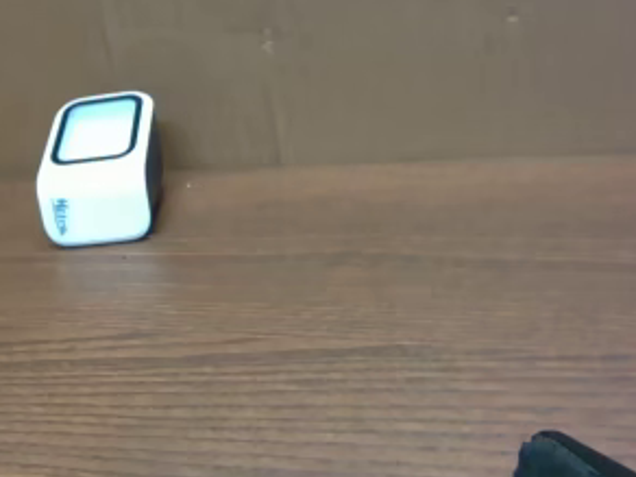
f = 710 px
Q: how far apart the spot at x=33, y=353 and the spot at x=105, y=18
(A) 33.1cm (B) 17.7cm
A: (A)
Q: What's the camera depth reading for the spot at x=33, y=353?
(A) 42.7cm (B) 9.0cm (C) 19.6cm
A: (A)
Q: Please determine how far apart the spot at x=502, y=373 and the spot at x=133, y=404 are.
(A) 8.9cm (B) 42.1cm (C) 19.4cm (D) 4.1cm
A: (C)
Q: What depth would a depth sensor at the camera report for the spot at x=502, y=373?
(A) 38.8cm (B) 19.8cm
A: (A)
